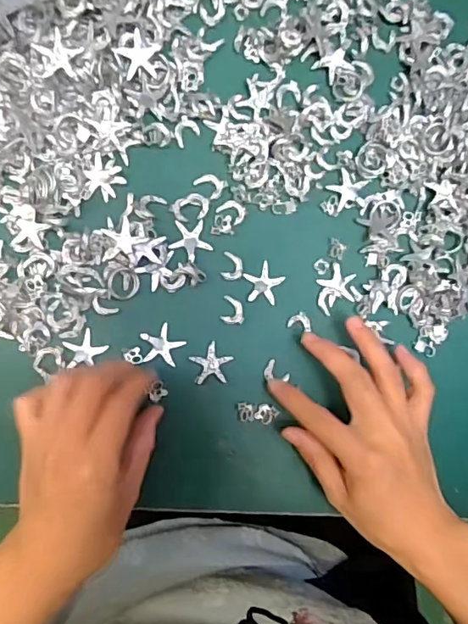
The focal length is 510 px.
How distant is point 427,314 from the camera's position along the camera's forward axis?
371 millimetres

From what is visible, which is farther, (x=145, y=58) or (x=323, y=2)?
(x=323, y=2)

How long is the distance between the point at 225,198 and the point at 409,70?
0.159 meters

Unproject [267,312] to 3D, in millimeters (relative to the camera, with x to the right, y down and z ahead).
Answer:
(23, 1, 354)

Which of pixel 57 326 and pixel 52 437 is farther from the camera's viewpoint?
pixel 57 326

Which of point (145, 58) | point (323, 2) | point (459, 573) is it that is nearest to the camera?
point (459, 573)

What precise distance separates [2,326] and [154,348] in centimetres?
9.6

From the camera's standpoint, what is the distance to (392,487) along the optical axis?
0.301m

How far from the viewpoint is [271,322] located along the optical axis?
35.4 centimetres

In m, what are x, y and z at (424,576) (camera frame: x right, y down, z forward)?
(0.119, 0.166, 0.309)

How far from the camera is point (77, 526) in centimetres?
25.8

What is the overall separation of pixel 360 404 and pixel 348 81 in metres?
0.223

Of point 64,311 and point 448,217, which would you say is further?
point 448,217

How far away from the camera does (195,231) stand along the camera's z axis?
0.350m

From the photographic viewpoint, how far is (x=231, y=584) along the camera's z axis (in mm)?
322

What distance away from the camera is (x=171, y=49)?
1.161ft

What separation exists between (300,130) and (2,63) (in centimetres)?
19.4

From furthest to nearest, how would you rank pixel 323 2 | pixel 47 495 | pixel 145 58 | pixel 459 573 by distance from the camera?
1. pixel 323 2
2. pixel 145 58
3. pixel 459 573
4. pixel 47 495

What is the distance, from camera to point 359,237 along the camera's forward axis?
370 millimetres

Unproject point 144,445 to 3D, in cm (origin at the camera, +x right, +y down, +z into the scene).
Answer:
(-5.4, 8.1, 30.2)

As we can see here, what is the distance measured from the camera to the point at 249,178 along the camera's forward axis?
35.6cm

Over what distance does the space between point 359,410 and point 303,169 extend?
16.9cm
